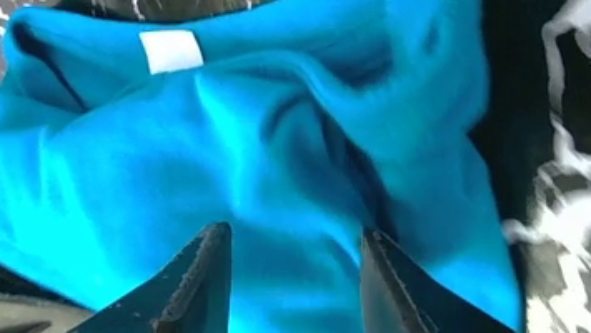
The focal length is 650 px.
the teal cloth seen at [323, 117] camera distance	146 millimetres.
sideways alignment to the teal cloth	7 millimetres right.
